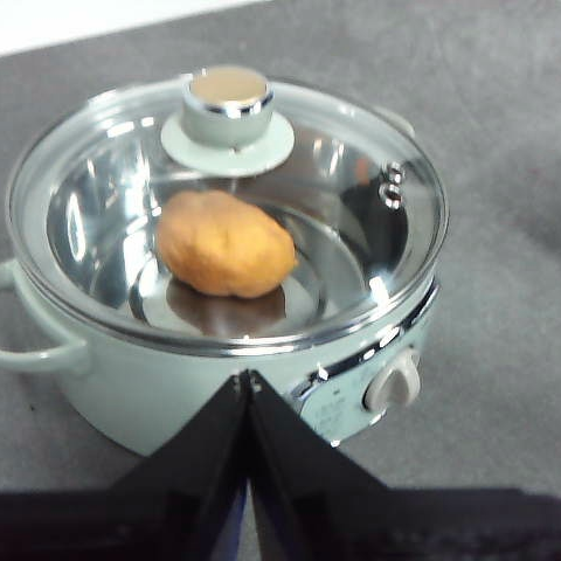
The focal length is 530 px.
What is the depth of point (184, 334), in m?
0.230
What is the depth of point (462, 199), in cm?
51.9
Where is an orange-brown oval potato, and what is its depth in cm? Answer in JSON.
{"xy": [220, 244], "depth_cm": 31.7}
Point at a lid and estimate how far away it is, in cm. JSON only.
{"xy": [360, 262], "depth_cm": 36.2}
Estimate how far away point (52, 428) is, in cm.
34.7
